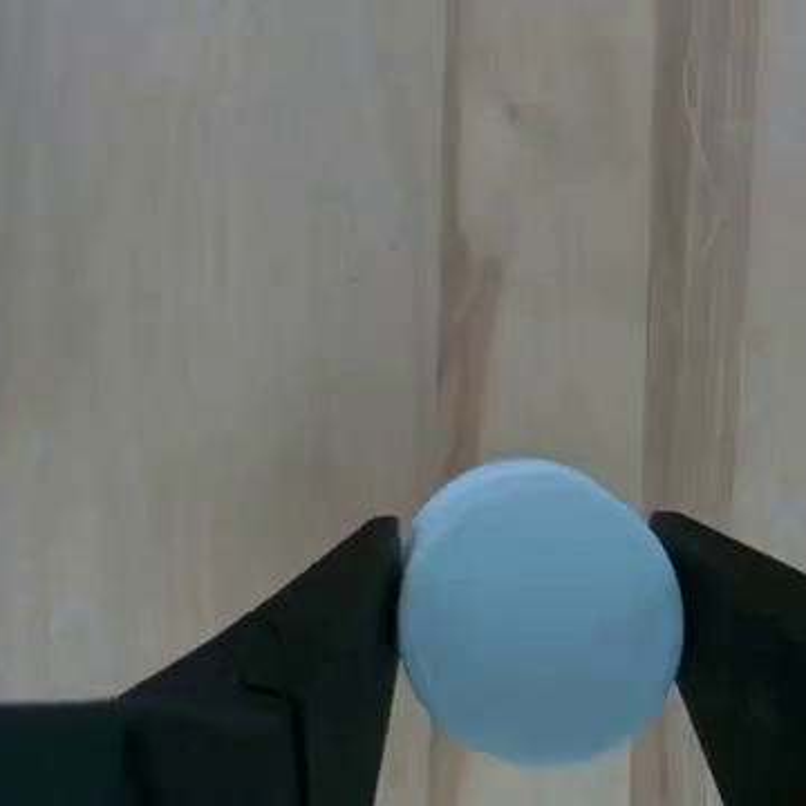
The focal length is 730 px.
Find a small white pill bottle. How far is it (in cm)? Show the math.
Position in the image: (540, 610)
Edges: (399, 612), (681, 612)
Size in the image = 681 - 399 = 282 px
Physical size ≈ 3.4 cm
Distance from the camera = focal length * physical size / size in the image = 730 * 3.4 / 282 = 8.8 cm
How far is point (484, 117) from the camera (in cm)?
15.9
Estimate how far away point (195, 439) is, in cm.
15.3
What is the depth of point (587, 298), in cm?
16.3
